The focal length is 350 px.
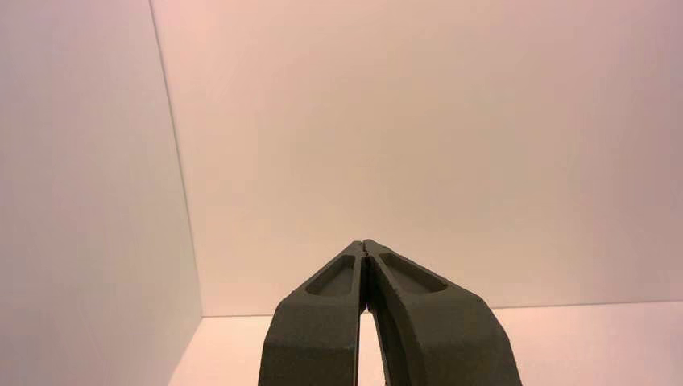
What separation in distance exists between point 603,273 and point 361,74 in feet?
2.002

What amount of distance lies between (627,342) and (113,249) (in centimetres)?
83.1

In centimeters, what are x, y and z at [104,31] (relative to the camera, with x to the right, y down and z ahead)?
(-29.1, -20.3, 42.5)

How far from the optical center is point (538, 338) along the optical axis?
2.046ft

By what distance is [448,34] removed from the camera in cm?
53.1

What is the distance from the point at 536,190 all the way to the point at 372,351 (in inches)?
15.93

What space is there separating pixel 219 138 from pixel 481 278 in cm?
54.5

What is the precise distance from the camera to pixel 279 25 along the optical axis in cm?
52.2

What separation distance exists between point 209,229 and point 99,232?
0.724 feet

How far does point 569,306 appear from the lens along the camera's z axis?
0.696 meters

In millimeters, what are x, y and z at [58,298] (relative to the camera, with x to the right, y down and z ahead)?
(-289, 106, 354)

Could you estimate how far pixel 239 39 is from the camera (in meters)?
0.527

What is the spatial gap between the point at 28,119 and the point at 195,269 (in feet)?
1.273

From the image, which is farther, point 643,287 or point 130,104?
point 643,287

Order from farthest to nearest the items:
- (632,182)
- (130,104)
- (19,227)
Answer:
(632,182), (130,104), (19,227)

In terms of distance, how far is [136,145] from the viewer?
484 mm

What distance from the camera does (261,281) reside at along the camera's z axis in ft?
2.167

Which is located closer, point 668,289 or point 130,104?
point 130,104

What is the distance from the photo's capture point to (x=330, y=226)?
0.626 m

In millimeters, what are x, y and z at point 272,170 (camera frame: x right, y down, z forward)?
(-115, -43, 593)

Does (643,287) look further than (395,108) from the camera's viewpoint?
Yes

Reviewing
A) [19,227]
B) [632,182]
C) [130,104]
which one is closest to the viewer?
[19,227]

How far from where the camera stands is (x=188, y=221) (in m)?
0.624
